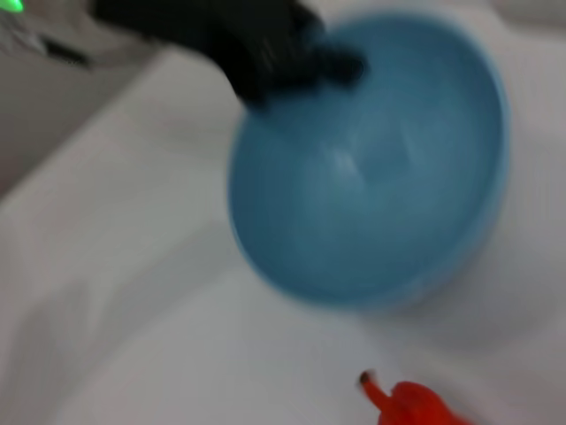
- Depth estimate for the surface at (159, 354), please. Measure in inches.
- About 16.3 inches
- Depth check: is the surface at (255, 295) in front of the surface at (172, 168) from the camera's point of view? (yes/no)
- Yes
- how far away is the surface at (191, 328) from the camera in this shot
Measure in inches.
- About 16.2 inches
